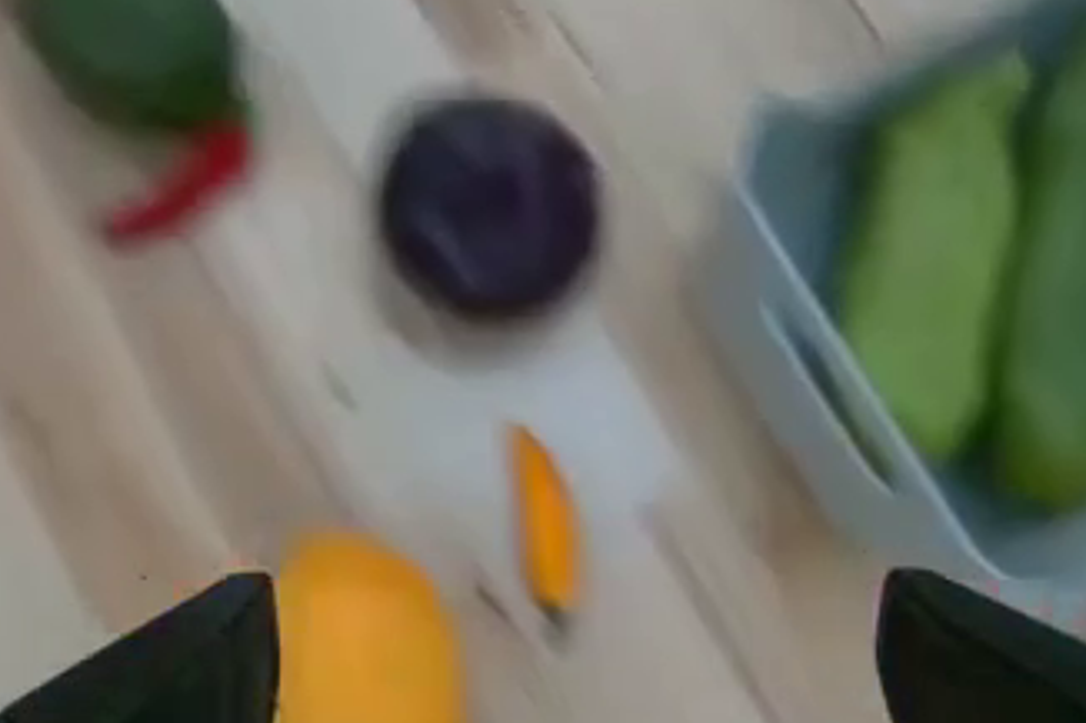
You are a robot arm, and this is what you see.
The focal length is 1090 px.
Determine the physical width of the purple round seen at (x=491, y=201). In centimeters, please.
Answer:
5.9
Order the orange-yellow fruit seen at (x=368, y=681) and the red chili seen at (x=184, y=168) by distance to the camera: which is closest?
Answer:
orange-yellow fruit
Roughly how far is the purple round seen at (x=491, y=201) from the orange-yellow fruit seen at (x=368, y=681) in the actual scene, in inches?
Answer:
4.9
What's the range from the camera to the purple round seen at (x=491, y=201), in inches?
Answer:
11.1
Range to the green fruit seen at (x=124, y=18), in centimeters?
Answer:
29.6
